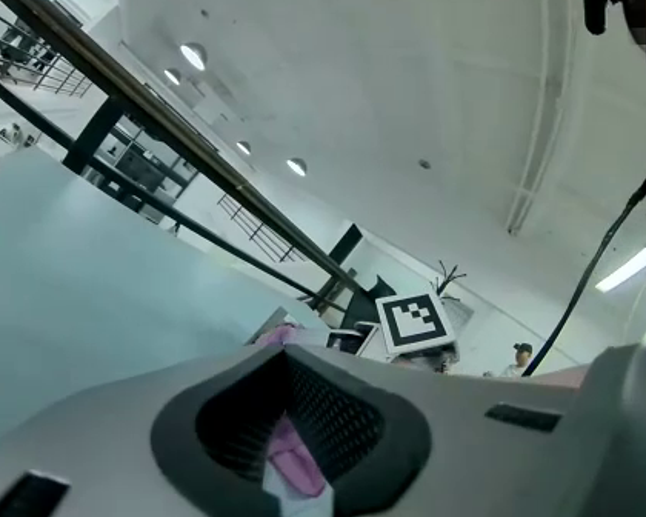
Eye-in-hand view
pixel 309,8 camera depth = 1.91 metres
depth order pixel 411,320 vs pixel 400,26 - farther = pixel 400,26
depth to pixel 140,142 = 4.63 metres
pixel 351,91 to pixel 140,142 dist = 5.69 metres
